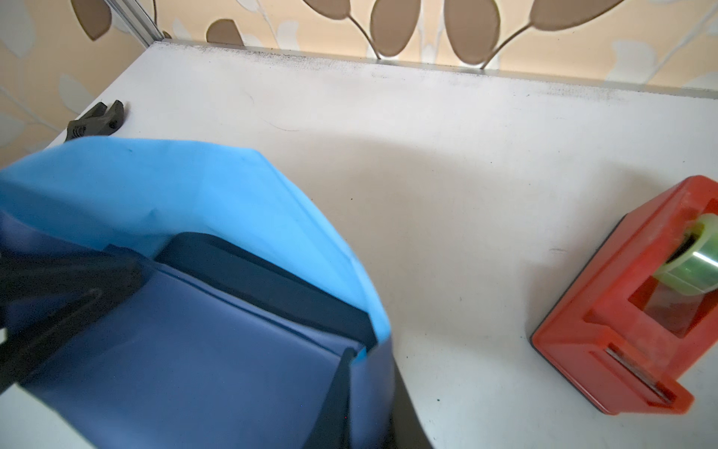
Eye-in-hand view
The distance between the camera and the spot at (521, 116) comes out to 30.2 centimetres.
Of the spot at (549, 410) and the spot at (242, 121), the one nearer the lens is the spot at (549, 410).
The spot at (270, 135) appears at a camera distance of 35.0 centimetres.
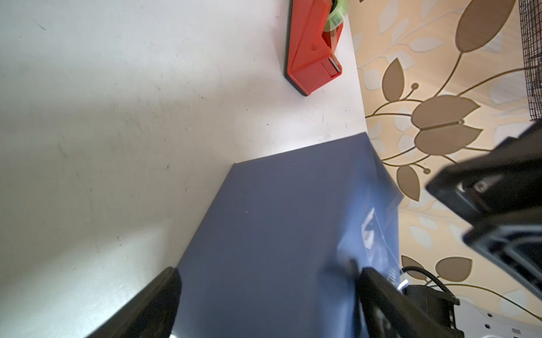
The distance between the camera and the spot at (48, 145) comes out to 10.8 centimetres.
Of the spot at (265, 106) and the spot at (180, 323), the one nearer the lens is the spot at (180, 323).
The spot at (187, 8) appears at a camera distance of 18.0 centimetres.
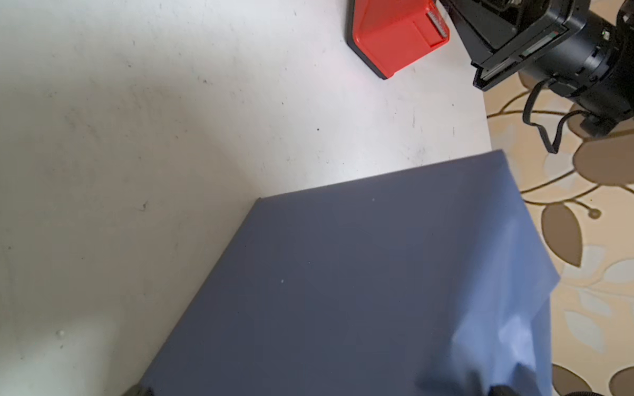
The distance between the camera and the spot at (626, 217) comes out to 56.8 centimetres.
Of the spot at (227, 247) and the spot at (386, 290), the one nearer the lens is the spot at (386, 290).
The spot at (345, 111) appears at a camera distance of 28.1 centimetres.
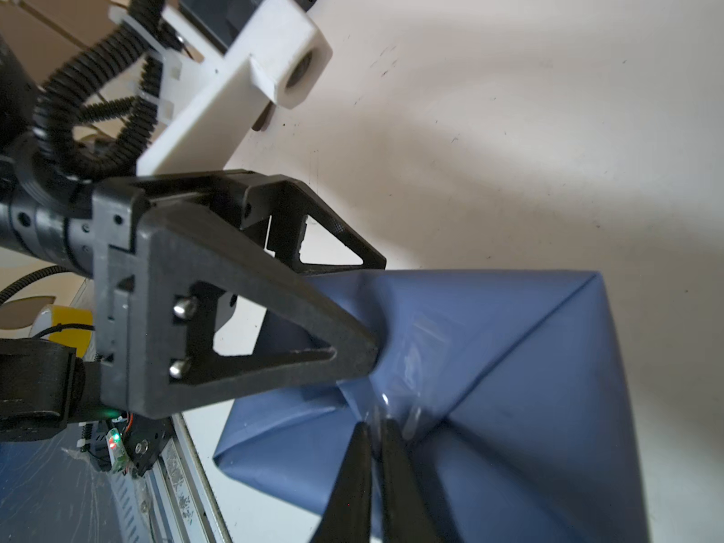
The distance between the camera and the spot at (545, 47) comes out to 24.0 centimetres.
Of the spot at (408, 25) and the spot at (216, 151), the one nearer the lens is the spot at (216, 151).
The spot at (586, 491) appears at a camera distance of 6.9 centimetres.
